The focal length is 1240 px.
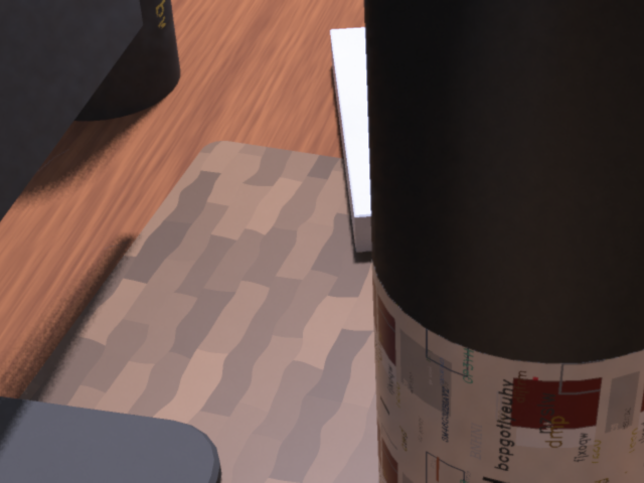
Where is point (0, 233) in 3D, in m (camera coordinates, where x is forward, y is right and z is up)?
(0.594, -0.153, 0.004)

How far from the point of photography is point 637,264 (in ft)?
0.871

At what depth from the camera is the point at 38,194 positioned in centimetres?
61.8

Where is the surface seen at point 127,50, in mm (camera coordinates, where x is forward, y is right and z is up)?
(652, -102, 100)

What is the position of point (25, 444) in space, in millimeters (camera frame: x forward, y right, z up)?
(469, -112, -76)

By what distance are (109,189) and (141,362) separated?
13.2cm

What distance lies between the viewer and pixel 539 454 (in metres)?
0.300

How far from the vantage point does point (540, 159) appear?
0.248 m

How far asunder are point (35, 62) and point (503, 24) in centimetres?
26.1

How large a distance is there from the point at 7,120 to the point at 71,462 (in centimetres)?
12.8

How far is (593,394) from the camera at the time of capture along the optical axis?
0.943 ft

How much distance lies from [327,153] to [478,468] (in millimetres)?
343

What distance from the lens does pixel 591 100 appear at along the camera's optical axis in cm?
23.8

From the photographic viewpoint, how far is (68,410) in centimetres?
48.2

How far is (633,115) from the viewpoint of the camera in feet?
0.790

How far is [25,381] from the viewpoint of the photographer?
0.512 m
